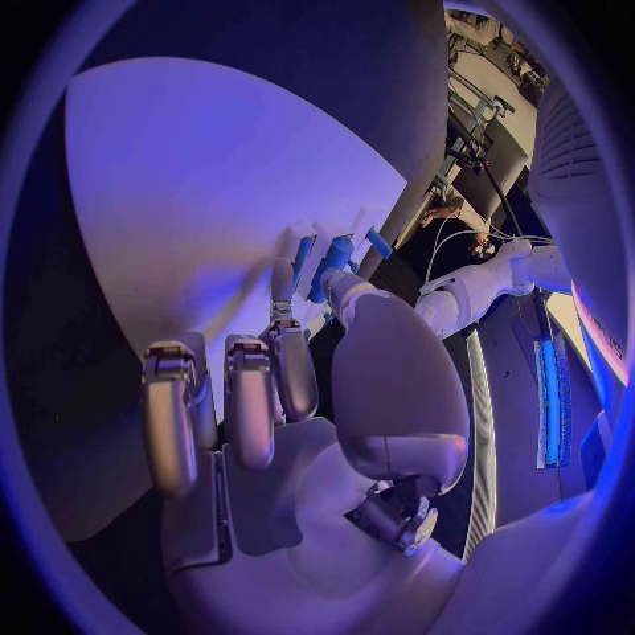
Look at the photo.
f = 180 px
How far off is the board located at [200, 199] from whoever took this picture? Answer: 5.9 cm.
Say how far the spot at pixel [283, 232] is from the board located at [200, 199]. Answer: 6.4 cm.
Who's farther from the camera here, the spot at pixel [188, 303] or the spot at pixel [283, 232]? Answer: The spot at pixel [283, 232].
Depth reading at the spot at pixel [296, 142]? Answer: 7.6 cm.
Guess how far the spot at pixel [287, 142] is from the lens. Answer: 7.2 cm.
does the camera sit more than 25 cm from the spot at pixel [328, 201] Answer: Nope.
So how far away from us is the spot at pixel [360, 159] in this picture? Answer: 12.3 cm.
